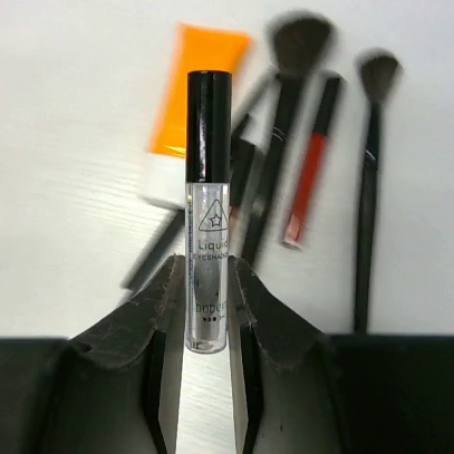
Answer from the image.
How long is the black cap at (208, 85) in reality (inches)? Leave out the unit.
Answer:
1.3
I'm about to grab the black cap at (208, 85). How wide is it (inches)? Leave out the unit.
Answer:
0.5
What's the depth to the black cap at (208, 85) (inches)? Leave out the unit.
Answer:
5.2
